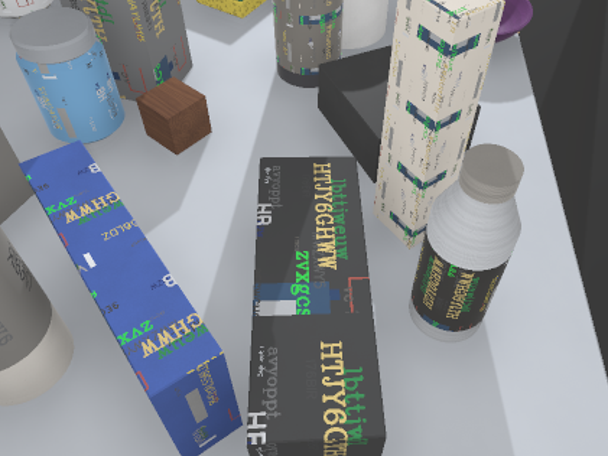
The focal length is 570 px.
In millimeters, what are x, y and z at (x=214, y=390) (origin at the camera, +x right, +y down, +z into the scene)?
(-43, 80, 287)

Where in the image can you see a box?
[432,94]

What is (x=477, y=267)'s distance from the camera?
30.1 cm

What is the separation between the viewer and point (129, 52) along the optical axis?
48.3 centimetres

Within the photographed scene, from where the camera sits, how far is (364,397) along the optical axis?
0.28 metres

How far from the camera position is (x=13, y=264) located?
0.30m

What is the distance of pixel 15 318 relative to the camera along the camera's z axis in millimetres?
307

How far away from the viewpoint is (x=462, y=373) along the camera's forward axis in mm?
354

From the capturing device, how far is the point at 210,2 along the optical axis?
0.62m

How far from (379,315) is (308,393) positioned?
0.12 m

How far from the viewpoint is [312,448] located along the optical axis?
27.2cm

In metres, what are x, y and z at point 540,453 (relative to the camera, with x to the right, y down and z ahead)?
(0.137, 0.130, 0.321)

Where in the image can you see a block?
[175, 114]
